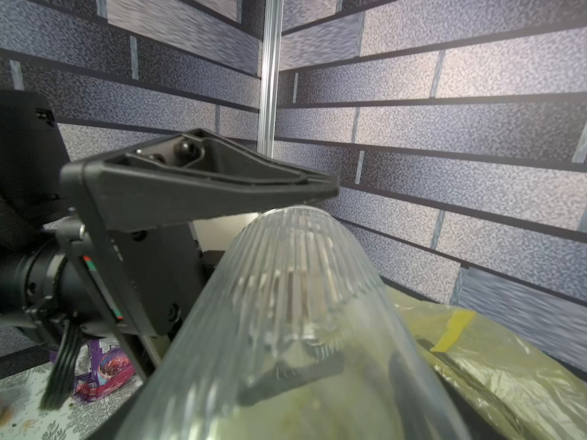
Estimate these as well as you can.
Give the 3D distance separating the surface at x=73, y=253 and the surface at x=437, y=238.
I'd say 52.0 centimetres.
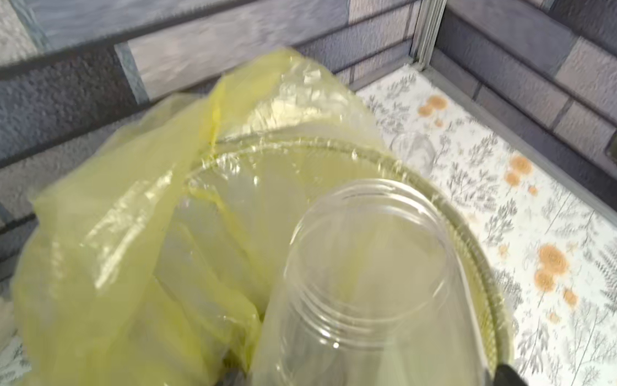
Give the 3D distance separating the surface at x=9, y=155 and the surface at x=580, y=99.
I'd say 81.6 centimetres.
